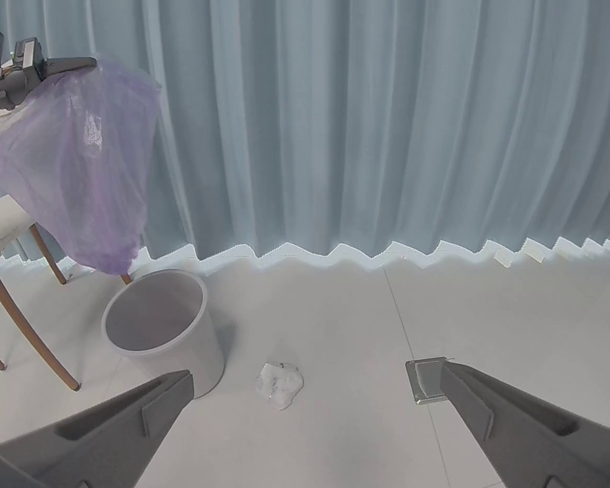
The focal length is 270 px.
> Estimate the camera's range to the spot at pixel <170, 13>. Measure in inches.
20.8
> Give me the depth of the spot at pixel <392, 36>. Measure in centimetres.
54.6
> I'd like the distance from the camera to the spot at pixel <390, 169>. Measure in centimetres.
75.6
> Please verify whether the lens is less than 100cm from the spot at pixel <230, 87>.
yes
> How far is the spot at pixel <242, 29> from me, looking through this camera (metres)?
0.553
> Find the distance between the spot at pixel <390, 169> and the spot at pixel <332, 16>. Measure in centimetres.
44.3
